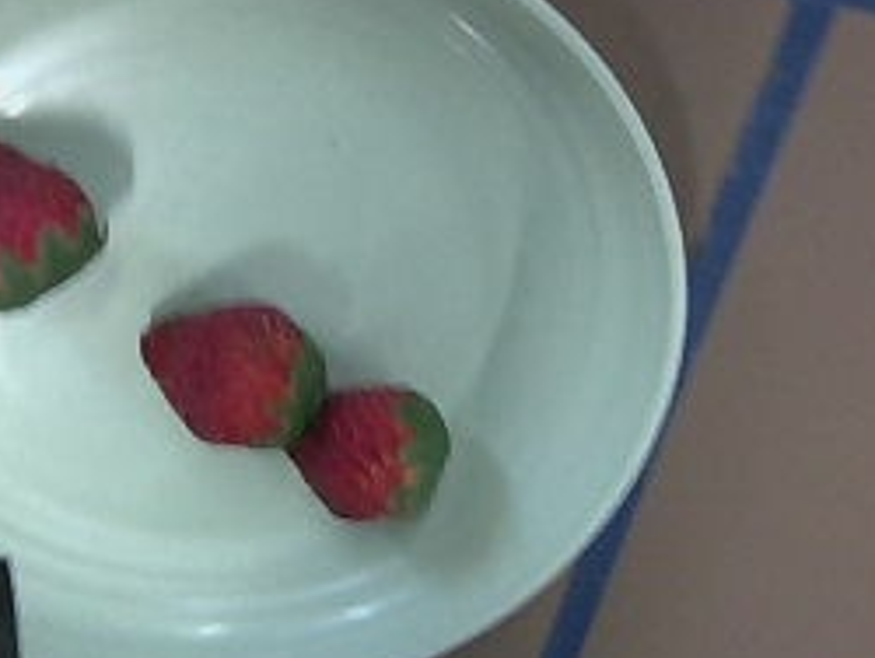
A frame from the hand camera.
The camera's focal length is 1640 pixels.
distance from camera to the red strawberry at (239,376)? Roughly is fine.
33 centimeters
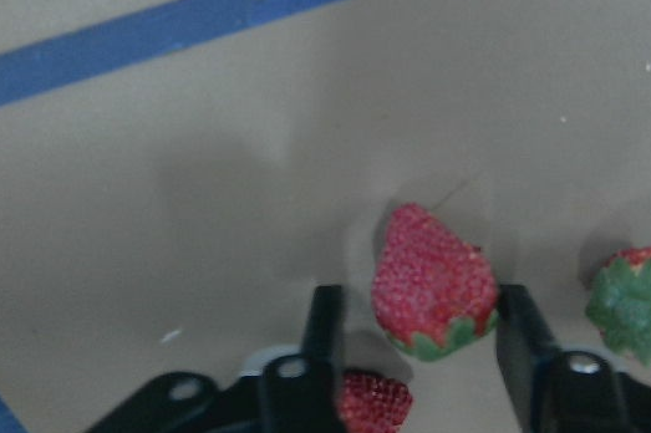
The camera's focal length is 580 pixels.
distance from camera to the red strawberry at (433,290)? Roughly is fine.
13 centimeters
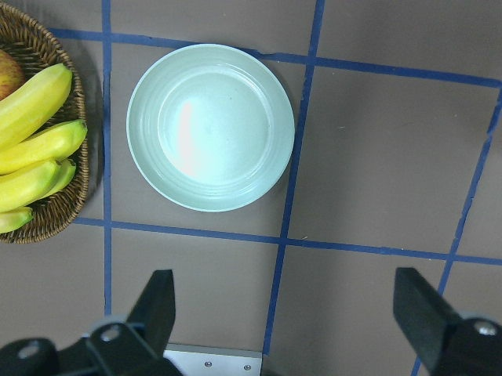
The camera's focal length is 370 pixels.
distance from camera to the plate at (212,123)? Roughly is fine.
45 centimeters
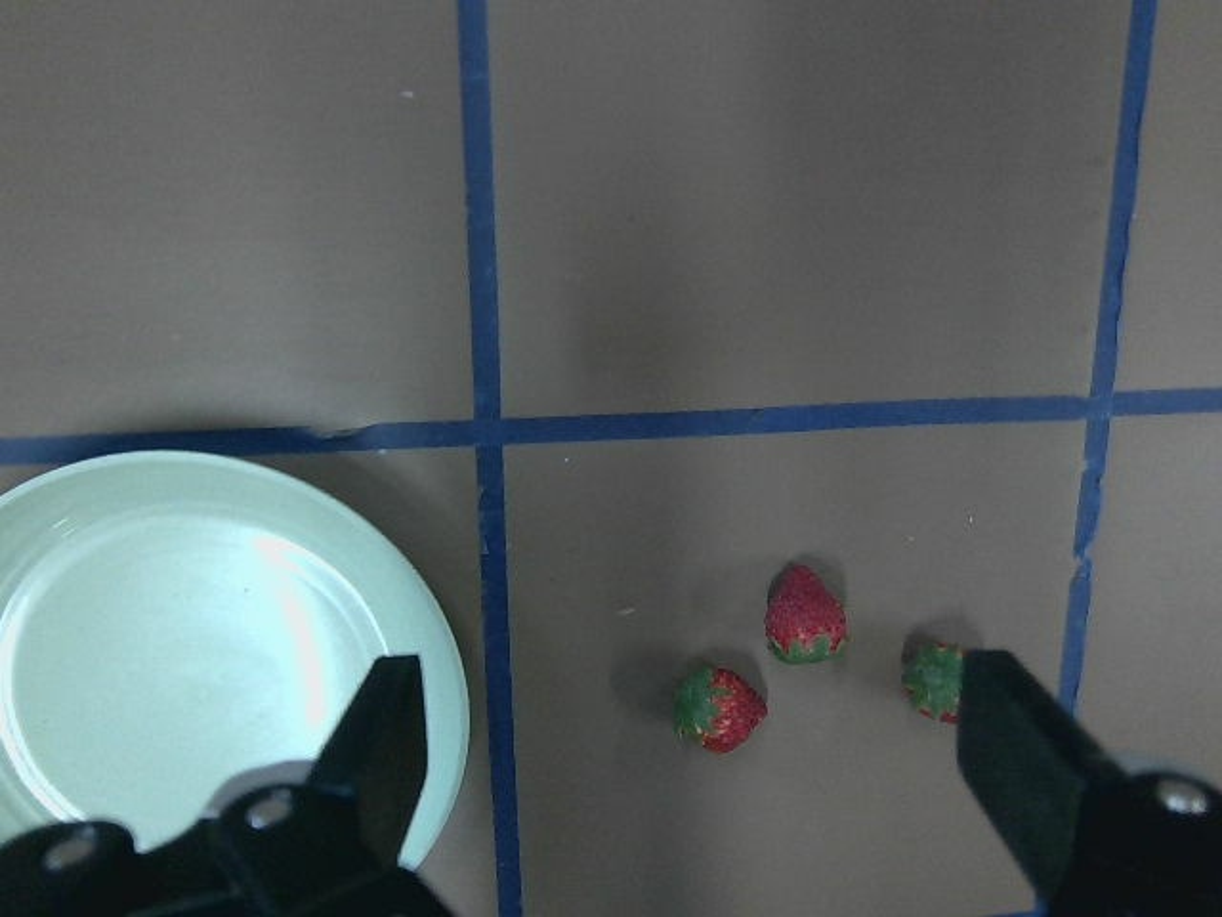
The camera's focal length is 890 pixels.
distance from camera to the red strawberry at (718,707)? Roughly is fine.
31 centimeters
